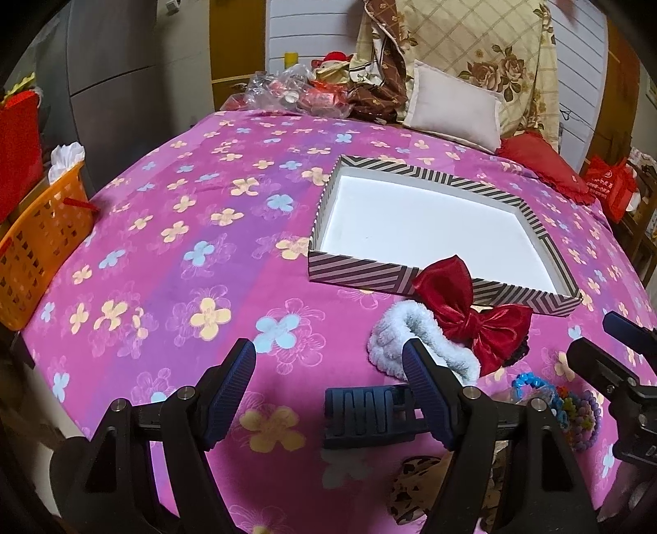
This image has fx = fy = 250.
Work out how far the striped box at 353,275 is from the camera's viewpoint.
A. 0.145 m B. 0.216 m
B.
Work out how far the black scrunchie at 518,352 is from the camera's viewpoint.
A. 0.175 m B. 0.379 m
A.
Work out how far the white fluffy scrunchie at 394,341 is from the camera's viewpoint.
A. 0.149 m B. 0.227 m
A.
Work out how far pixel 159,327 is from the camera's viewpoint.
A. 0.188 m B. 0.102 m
A.
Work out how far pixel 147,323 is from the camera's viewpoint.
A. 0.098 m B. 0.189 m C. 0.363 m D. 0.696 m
B.
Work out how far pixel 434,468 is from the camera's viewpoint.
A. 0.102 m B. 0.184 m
A.
